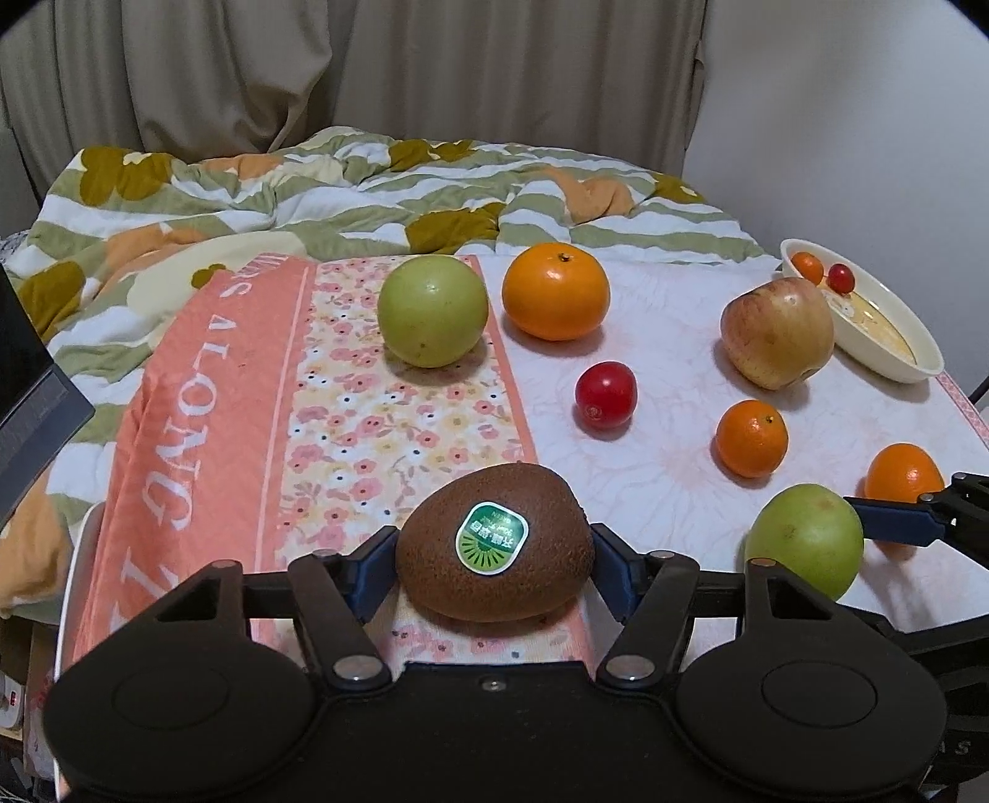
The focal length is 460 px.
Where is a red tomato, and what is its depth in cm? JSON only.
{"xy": [606, 394], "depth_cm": 20.0}
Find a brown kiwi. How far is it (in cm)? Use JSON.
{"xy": [495, 550], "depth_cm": 12.5}
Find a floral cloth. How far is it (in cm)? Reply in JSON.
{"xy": [384, 420], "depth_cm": 20.4}
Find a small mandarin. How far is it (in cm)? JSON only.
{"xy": [751, 437], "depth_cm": 18.8}
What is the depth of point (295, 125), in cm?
97.3
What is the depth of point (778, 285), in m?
0.21
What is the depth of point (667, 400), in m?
0.23
